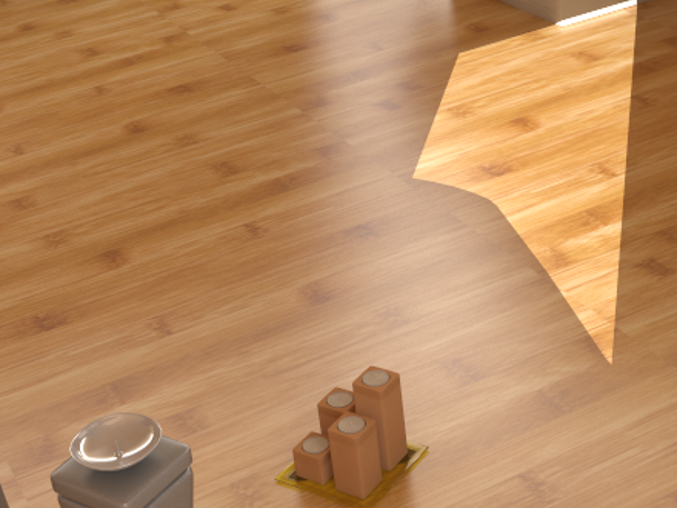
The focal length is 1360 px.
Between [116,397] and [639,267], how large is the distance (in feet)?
2.65

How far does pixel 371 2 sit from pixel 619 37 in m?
0.67

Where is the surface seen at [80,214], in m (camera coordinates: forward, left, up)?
(2.46, 0.47, 0.07)

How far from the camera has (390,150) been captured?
256cm

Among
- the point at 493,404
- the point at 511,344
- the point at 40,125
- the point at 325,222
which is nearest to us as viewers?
the point at 493,404

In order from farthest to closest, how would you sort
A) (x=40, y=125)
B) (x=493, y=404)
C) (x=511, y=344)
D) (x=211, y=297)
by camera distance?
(x=40, y=125) → (x=211, y=297) → (x=511, y=344) → (x=493, y=404)

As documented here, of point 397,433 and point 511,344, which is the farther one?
point 511,344

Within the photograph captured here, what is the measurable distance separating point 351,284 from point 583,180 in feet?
1.62

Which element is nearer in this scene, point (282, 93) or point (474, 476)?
point (474, 476)

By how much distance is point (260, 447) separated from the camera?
180cm

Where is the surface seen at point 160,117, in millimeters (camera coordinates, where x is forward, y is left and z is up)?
(2825, 370, 284)

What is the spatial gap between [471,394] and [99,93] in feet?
4.75

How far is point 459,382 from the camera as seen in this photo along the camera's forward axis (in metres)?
1.88

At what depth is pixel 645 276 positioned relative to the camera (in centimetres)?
207

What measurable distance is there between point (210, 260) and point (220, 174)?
33cm

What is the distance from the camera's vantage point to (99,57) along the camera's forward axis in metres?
3.19

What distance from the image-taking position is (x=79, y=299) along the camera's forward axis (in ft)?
7.19

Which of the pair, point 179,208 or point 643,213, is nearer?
point 643,213

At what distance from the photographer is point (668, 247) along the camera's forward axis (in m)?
2.13

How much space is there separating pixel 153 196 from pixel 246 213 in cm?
21

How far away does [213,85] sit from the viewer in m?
2.95

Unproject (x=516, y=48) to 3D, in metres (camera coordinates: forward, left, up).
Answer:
(2.95, -0.39, 0.45)

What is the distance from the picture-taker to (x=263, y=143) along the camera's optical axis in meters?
2.65
